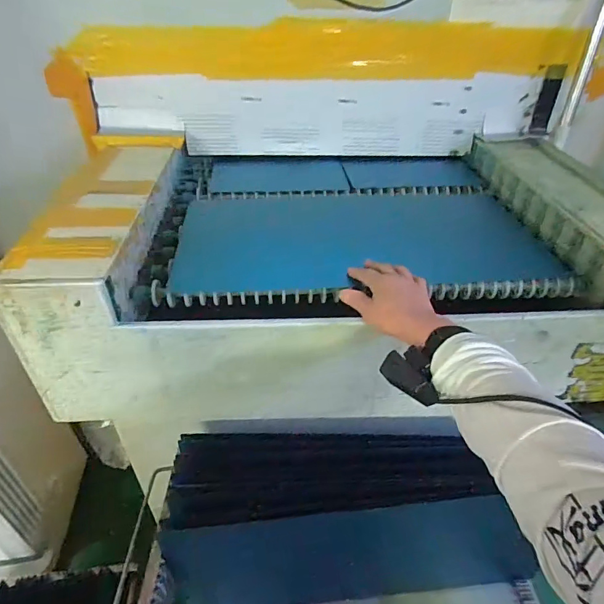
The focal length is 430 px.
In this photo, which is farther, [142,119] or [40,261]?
[142,119]

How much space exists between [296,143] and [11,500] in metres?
1.092

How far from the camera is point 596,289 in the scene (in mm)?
687

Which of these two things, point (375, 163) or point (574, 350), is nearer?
point (574, 350)

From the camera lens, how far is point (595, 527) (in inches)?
10.34

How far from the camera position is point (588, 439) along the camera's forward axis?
320 millimetres

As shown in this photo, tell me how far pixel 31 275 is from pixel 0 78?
73.9 centimetres

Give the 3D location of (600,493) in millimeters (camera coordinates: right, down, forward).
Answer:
(194, 124, 277)

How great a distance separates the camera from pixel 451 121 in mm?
1055

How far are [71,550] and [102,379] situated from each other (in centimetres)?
94.1

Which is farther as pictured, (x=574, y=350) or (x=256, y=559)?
(x=256, y=559)

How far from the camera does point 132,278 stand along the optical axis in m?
0.659

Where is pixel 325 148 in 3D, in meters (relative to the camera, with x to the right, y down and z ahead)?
(0.059, -0.382, 1.062)

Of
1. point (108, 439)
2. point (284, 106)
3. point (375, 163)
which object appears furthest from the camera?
point (375, 163)

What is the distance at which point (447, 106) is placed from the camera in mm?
1026

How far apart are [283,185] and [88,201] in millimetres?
472

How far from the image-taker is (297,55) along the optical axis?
909 millimetres

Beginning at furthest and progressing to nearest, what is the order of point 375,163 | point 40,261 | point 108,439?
point 375,163 → point 108,439 → point 40,261

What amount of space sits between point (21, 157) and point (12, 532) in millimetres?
912

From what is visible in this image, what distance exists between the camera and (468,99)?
1025 millimetres

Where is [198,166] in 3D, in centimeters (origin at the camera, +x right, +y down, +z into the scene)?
(-24.9, -32.7, 103.3)

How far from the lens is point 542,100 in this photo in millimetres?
1073

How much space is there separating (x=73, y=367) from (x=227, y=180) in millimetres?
573
